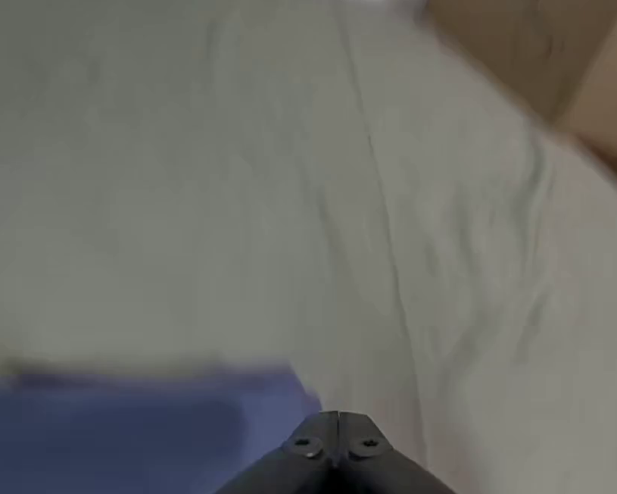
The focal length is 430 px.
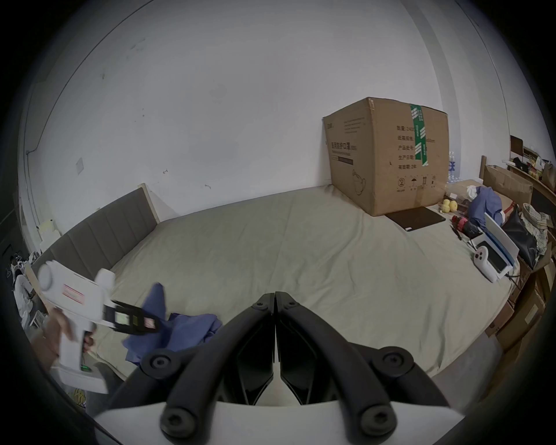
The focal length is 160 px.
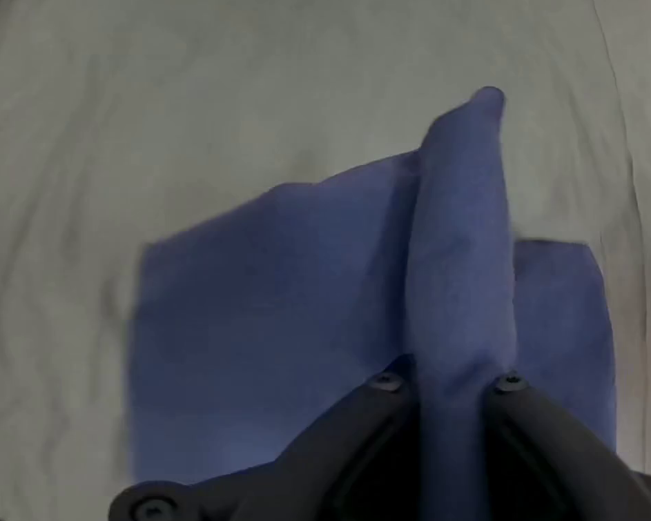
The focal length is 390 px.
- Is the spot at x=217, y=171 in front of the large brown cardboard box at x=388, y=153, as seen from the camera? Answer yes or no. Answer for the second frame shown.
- no
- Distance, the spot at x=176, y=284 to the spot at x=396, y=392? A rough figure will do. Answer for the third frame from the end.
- 153 millimetres
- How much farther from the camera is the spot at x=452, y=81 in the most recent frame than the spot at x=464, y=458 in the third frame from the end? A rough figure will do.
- 56 millimetres
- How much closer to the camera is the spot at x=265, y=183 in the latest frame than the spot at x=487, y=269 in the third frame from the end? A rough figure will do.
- 94 millimetres
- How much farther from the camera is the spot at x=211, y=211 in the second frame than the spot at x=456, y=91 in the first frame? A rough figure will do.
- 471 millimetres
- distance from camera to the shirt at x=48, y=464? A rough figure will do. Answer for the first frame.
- 164 millimetres
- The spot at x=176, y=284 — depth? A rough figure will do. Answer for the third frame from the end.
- 264 millimetres
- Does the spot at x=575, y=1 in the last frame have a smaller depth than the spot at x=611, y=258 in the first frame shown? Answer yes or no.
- yes
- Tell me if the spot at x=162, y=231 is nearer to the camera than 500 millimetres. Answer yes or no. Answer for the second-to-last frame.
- no
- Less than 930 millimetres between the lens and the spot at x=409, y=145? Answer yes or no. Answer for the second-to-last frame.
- yes
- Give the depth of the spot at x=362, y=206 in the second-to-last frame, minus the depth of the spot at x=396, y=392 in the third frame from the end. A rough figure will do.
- 488 millimetres
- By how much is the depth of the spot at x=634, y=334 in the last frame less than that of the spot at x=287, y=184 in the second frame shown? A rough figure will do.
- 984 millimetres
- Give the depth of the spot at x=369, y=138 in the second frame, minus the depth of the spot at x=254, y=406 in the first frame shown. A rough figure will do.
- 313 millimetres
